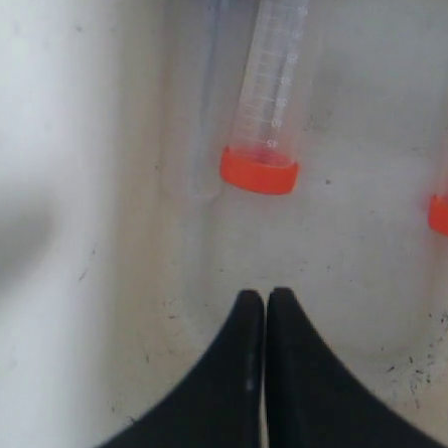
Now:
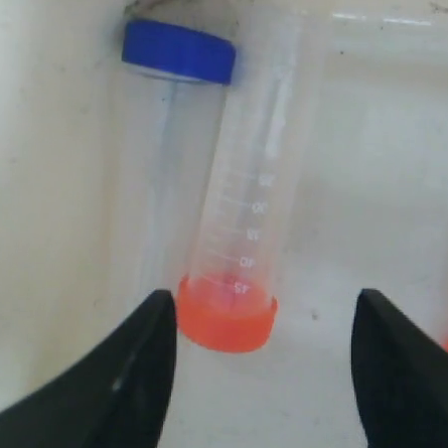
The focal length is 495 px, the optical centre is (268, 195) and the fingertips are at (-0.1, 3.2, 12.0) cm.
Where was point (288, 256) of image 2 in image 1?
[308, 131]
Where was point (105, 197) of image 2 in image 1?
[165, 78]
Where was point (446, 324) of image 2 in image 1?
[432, 180]
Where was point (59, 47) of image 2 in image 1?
out of view
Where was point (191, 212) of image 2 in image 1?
[232, 93]
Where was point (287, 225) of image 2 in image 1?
[308, 105]
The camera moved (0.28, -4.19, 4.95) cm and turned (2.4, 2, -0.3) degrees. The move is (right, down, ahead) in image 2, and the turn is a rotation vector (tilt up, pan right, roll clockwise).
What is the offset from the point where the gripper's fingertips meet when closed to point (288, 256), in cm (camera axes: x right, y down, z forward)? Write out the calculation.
In image 1: (308, 131)
Lens distortion: small
With the camera's turn undone = (308, 131) rotated by (-2.4, -2, 0.3) degrees = (291, 152)
Parallax in y = 152 - 256 = -104 px
Pixels from centre = 152 - 195 = -43 px
Depth = (focal length * move down - pixels from centre * move ahead) / parallax = (495 * (-4.19) - (-43) * 4.95) / (-104) = (-2074.05 - (-212.85)) / (-104) = -1861.2 / (-104) = 17.9 cm
Right of the camera = (x - centre x) * depth / focal length = (288 - 268) * 17.9 / 495 = 0.7 cm
Down from the camera = (y - centre y) * depth / focal length = (256 - 195) * 17.9 / 495 = 2.2 cm
From the fingertips = (right, down, depth) - fingertips = (0.7, 2.2, 17.9) - (-0.1, 3.2, 12.0) = (0.8, -1.0, 5.9) cm
Would the fingertips close on that exact spot? no
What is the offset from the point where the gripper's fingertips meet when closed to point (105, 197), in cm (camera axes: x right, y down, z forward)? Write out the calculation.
In image 1: (165, 78)
Lens distortion: small
With the camera's turn undone = (165, 78) rotated by (-2.4, -2, 0.3) degrees = (148, 98)
Parallax in y = 98 - 197 = -99 px
Pixels from centre = 98 - 195 = -97 px
Depth = (focal length * move down - pixels from centre * move ahead) / parallax = (495 * (-4.19) - (-97) * 4.95) / (-99) = (-2074.05 - (-480.15)) / (-99) = -1593.9 / (-99) = 16.1 cm
Right of the camera = (x - centre x) * depth / focal length = (105 - 268) * 16.1 / 495 = -5.3 cm
Down from the camera = (y - centre y) * depth / focal length = (197 - 195) * 16.1 / 495 = 0.1 cm
From the fingertips = (right, down, depth) - fingertips = (-5.3, 0.1, 16.1) - (-0.1, 3.2, 12.0) = (-5.2, -3.1, 4.1) cm
Would the fingertips close on that exact spot? no
